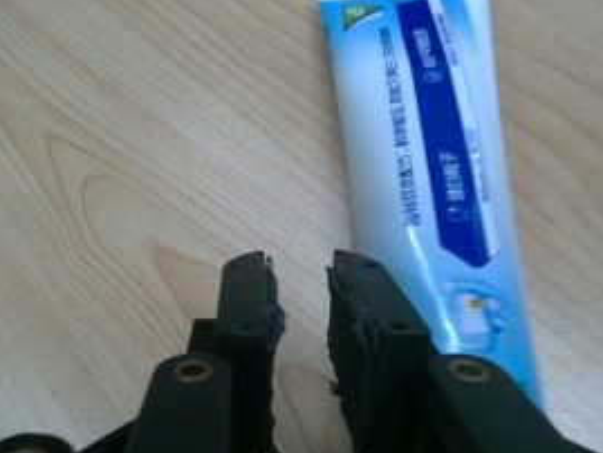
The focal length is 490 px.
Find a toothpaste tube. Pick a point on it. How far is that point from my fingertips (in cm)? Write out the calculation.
Where the fingertips would meet: pixel (295, 292), depth ~ 11.2 cm
Toothpaste tube: pixel (411, 43), depth ~ 14.3 cm
Ahead = object depth - fingertip depth = 14.3 - 11.2 = 3.1 cm
Right of the fingertips ~ 3.7 cm
Down from the fingertips ~ -7.1 cm
Distance = sqrt(ahead**2 + right**2 + down**2) = sqrt(3.1**2 + 3.7**2 + (-7.1)**2) = 8.6 cm
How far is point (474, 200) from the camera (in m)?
0.122
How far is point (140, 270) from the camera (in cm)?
16.2
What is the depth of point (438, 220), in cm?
12.1
